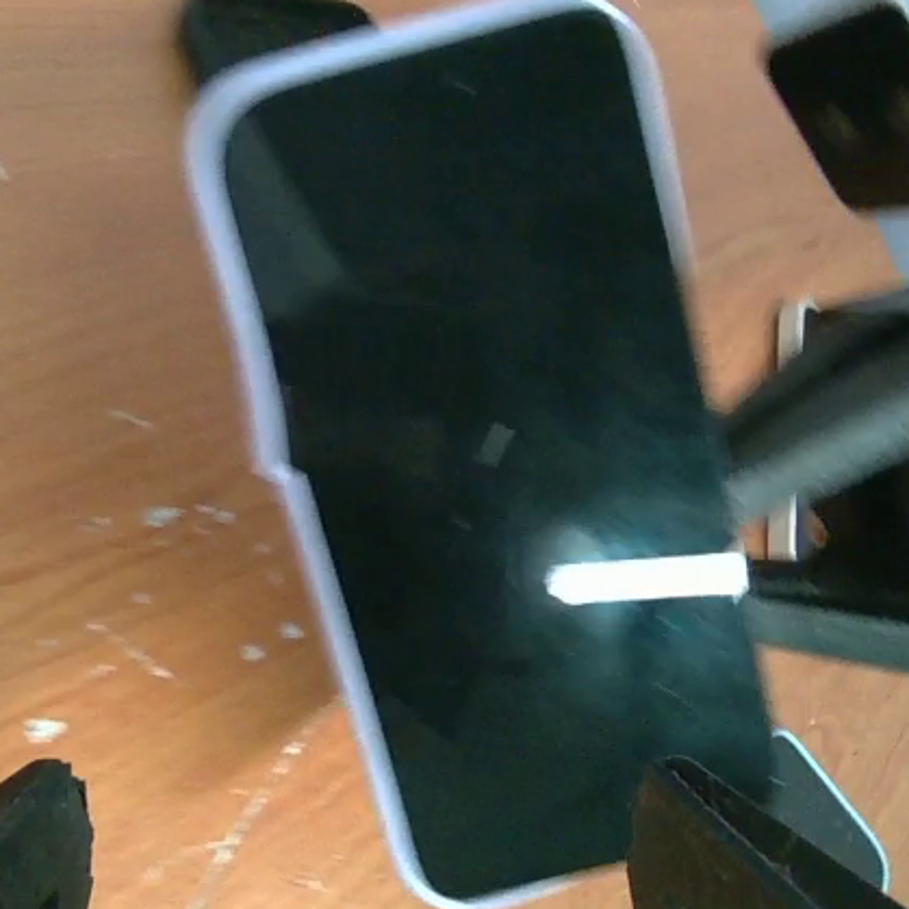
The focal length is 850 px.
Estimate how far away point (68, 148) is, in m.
0.223
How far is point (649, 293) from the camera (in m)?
0.135
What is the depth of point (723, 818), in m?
0.074
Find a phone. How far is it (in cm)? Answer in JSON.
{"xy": [489, 443], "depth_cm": 13.6}
